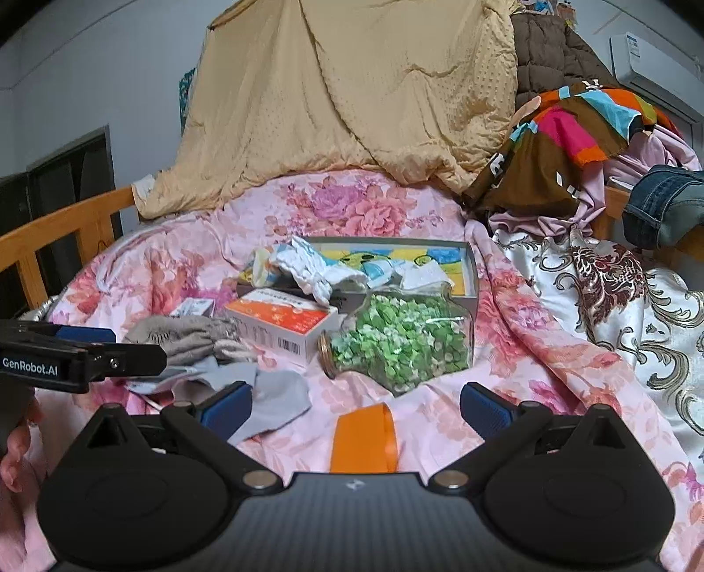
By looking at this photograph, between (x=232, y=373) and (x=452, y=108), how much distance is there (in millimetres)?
926

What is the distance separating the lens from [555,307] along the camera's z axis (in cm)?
39.2

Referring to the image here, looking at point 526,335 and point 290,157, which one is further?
point 290,157

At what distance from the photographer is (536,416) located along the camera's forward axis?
0.258 feet

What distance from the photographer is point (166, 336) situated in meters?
0.286

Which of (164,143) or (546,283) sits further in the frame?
(164,143)

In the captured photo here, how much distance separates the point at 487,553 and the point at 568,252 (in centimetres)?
52.8

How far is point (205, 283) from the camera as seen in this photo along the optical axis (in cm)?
50.4

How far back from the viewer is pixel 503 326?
390 mm

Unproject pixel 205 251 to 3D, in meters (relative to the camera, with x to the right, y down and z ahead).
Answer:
(-0.285, -0.103, 0.568)

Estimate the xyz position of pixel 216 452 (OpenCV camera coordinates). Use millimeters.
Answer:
(-32, 33, 64)

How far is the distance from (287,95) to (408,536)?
109.8 centimetres

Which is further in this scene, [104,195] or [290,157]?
[290,157]

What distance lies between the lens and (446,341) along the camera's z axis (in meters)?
0.313

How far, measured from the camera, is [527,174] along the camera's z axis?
0.539 m

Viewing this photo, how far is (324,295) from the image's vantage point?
373mm

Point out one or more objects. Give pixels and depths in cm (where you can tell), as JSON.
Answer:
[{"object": "white sock", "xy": [308, 273], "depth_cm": 39.3}, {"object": "beige cloth", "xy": [185, 337], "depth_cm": 28.5}, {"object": "orange-white box", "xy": [282, 326], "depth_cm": 35.3}, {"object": "orange strip", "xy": [365, 436], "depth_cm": 21.1}, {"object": "grey tray", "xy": [473, 269]}]

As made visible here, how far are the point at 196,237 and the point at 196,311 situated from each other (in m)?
0.245
